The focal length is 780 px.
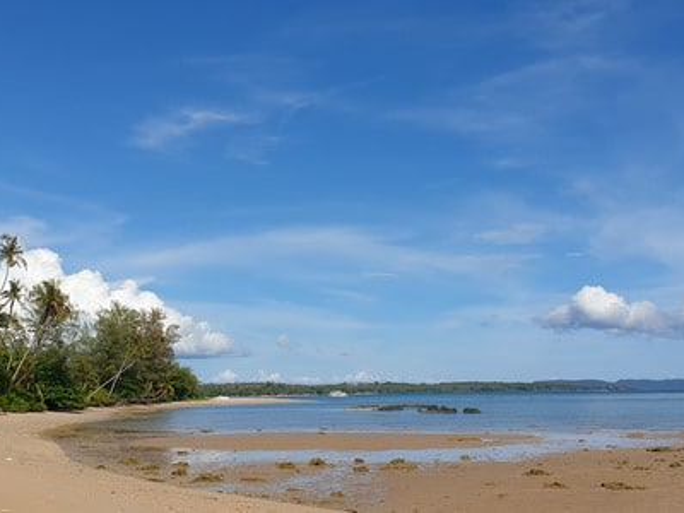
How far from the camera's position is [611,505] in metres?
20.1

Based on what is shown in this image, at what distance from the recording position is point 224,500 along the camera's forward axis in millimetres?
20613

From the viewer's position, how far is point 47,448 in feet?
128

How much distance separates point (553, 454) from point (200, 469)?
16.1m

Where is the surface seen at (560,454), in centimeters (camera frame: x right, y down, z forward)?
(1006, 910, 3563)

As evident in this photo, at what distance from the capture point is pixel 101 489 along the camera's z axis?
839 inches

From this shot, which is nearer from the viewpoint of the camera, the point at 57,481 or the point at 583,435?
the point at 57,481

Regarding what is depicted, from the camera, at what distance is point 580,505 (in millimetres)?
20235

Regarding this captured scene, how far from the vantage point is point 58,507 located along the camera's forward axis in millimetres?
17374

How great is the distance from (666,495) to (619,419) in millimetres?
52517

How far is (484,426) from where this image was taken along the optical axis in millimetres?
63066

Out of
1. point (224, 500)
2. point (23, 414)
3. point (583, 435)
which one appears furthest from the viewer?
point (23, 414)

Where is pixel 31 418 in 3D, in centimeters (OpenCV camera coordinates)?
(-2748, 1432, 6988)

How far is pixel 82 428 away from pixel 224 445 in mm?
23141

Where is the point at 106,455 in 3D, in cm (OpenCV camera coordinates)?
(-1088, 923, 3642)

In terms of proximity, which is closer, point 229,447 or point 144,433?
point 229,447

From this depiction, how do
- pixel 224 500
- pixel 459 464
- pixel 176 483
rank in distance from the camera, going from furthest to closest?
pixel 459 464 → pixel 176 483 → pixel 224 500

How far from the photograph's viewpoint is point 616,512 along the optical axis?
19.0 metres

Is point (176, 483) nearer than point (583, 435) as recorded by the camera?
Yes

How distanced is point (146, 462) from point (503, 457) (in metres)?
15.5

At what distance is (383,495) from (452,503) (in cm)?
254

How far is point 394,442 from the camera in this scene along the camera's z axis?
152 ft

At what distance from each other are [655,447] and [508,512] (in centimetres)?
2228
